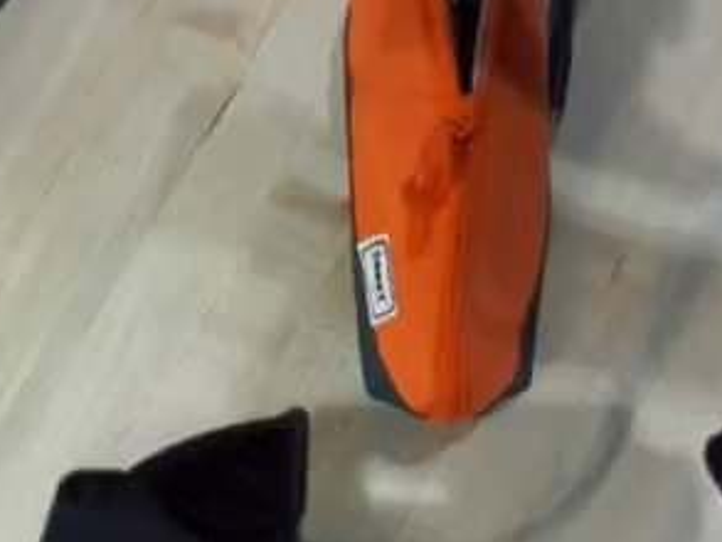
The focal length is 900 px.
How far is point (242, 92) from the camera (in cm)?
46.3
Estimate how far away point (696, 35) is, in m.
0.443
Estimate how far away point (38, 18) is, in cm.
48.1
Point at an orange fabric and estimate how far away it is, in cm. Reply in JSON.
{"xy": [449, 151], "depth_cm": 34.6}
